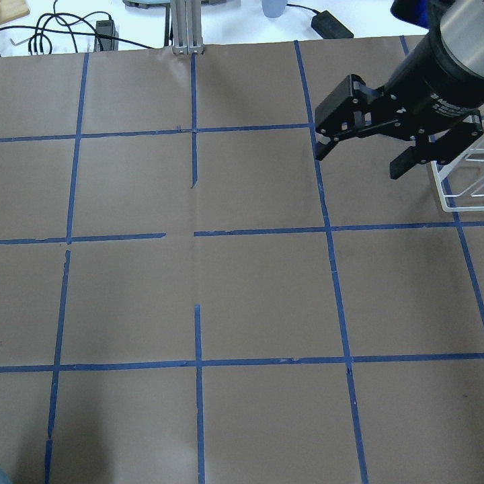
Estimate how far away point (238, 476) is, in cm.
70.9
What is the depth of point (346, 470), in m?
0.71
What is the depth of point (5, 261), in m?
0.88
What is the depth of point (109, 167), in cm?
95.5
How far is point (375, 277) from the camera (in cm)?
83.1
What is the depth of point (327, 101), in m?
0.44
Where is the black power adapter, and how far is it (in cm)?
(324, 24), 116.2 cm
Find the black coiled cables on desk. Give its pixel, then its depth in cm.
(98, 24), 121.5 cm
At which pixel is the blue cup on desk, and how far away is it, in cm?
(271, 9), 118.6 cm
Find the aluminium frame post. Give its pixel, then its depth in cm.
(186, 21), 98.8 cm
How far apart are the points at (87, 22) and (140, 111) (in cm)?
39.8
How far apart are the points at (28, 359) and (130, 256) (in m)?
0.25
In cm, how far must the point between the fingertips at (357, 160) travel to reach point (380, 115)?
9.3
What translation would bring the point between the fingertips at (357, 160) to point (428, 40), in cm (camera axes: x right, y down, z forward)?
0.3, -7.1, -14.8
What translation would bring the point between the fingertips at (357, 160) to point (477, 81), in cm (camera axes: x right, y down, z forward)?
3.0, -3.2, -16.7
